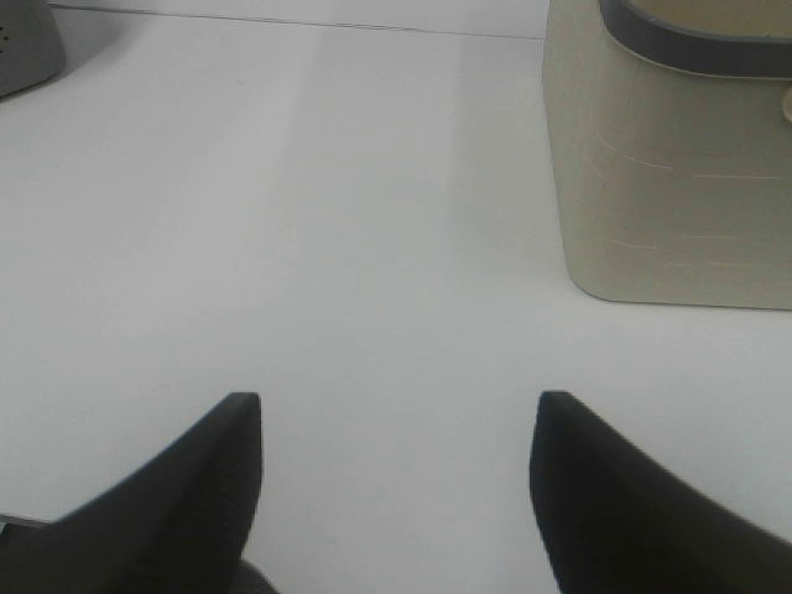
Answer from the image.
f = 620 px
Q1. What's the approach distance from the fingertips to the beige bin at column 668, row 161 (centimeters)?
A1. Approximately 23.2 centimeters.

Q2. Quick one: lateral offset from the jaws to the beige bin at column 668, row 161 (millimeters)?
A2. That's 152 millimeters to the right.

